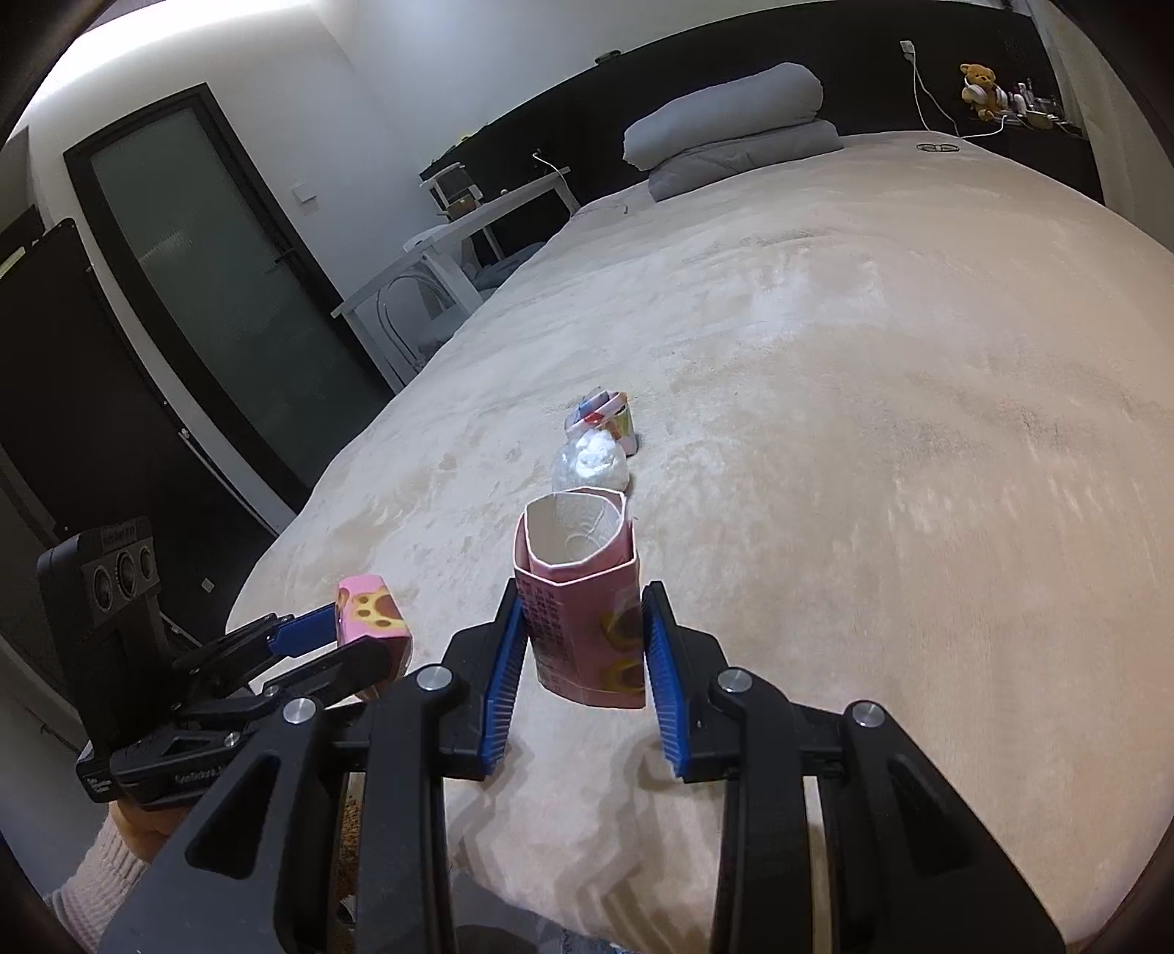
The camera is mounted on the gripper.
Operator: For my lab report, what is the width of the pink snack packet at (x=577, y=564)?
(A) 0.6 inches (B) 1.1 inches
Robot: (B) 1.1 inches
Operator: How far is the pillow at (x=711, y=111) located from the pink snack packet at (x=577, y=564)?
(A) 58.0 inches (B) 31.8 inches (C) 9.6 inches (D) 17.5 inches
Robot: (A) 58.0 inches
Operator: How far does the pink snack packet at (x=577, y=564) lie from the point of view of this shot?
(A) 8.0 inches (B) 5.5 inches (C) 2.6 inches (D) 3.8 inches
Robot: (D) 3.8 inches
